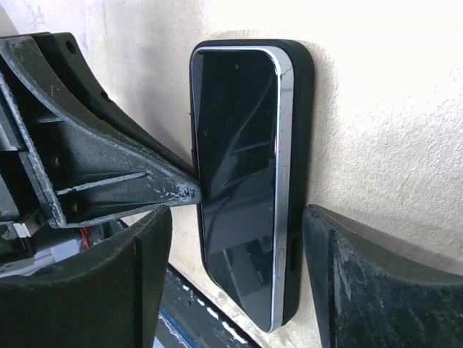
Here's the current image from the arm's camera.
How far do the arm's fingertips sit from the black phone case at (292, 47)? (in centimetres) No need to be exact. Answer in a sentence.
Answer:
The gap between the jaw tips and the black phone case at (292, 47) is about 8 centimeters.
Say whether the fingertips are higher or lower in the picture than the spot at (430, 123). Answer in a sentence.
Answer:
In the picture, the fingertips appear lower than the spot at (430, 123).
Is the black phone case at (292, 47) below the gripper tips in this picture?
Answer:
No.
